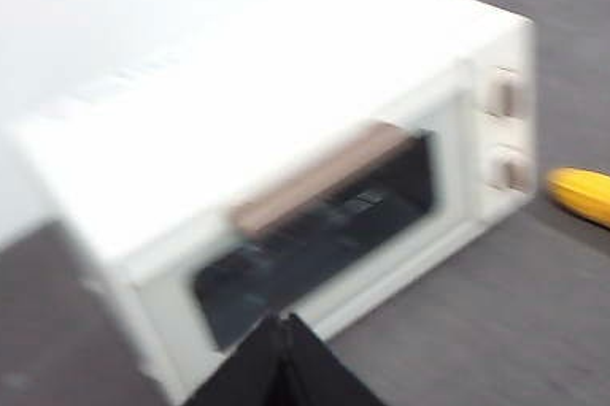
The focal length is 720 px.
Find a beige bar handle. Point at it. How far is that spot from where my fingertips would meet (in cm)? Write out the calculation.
Where the fingertips would meet: at (286, 365), depth ≈ 12.3 cm
Beige bar handle: at (270, 208), depth ≈ 45.5 cm
Forward = object depth - fingertip depth = 45.5 - 12.3 = 33.2 cm
Right of the fingertips ≈ -0.7 cm
Down from the fingertips ≈ -2.0 cm
Total distance = √(forward² + right² + down²) = √(33.2² + (-0.7)² + (-2.0)²) = 33.3 cm
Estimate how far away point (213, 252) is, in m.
0.473
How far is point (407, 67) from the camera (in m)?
0.517
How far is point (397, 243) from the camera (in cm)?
58.2
